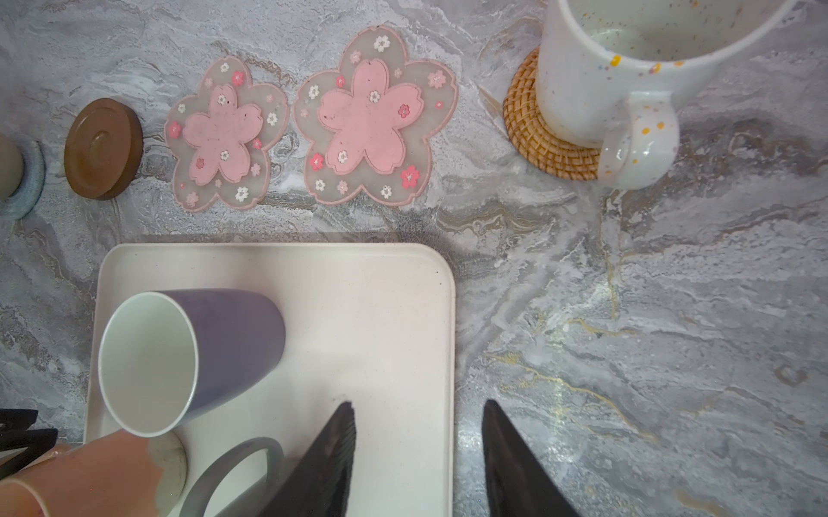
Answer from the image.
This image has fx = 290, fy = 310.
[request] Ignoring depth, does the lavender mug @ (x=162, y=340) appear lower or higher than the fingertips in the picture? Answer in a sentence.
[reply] The lavender mug @ (x=162, y=340) is higher in the picture.
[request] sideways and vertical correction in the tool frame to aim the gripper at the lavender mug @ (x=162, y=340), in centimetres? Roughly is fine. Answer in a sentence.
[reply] Aligning the claw with the lavender mug @ (x=162, y=340) in the gripper frame takes 19 cm left and 6 cm down.
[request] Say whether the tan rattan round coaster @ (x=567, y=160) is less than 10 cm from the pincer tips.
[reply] no
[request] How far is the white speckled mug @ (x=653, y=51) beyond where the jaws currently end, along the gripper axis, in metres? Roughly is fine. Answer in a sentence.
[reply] The forward offset of the white speckled mug @ (x=653, y=51) from the gripper's fingertips along the approach axis is 0.17 m.
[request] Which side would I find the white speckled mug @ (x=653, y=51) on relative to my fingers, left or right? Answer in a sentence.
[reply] To line up with the white speckled mug @ (x=653, y=51), the gripper must shift right.
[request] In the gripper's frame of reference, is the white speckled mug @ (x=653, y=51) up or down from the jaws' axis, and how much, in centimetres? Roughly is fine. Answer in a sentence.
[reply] The up/down offset of the white speckled mug @ (x=653, y=51) from the tool axis, in the tool frame, is 11 cm up.
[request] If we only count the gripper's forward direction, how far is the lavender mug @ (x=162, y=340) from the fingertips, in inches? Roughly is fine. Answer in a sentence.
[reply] The approach-axis offset between the TCP and the lavender mug @ (x=162, y=340) is 4 in.
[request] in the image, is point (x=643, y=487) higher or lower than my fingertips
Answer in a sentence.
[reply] Point (x=643, y=487) is lower in the image.
